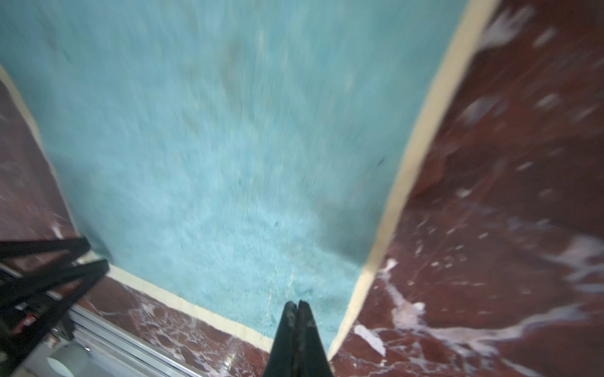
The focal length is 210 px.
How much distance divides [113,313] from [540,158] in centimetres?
38.8

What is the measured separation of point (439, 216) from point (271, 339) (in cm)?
15.0

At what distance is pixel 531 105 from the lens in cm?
7.6

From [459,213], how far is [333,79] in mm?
79

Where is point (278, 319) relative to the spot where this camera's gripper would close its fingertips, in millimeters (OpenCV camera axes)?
(-11, 38, 60)

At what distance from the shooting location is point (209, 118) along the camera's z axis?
107 mm

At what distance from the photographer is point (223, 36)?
91 mm

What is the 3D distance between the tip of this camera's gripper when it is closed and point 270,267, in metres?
0.044

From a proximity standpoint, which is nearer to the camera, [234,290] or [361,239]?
[361,239]

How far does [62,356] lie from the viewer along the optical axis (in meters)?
0.312

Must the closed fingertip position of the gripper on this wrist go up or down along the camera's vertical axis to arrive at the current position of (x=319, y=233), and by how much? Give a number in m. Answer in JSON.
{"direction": "up", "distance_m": 0.028}

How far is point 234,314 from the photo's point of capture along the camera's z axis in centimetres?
17.0

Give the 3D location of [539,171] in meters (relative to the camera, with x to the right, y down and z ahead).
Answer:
(0.094, -0.007, 0.082)

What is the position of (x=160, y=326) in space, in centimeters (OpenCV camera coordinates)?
(-14.5, 13.8, 22.9)

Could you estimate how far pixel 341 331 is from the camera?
5.67 inches

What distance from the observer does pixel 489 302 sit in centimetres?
10.6

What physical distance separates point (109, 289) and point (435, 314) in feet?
1.020

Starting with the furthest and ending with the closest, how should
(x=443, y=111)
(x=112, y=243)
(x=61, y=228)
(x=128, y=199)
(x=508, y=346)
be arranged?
(x=61, y=228)
(x=112, y=243)
(x=128, y=199)
(x=508, y=346)
(x=443, y=111)

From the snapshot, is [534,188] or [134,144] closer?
[534,188]

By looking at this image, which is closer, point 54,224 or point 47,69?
point 47,69

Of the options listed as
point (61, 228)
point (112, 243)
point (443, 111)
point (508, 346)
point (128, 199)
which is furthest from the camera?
point (61, 228)

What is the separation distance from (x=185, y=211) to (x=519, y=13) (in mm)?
172

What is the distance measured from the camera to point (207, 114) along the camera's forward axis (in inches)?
4.18

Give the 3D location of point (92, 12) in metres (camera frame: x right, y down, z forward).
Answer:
(-0.100, -0.083, 0.105)

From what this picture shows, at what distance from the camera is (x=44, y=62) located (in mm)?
126

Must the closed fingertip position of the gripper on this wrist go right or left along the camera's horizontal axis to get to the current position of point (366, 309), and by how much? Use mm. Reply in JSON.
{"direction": "right", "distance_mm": 46}

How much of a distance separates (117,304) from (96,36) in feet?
0.851
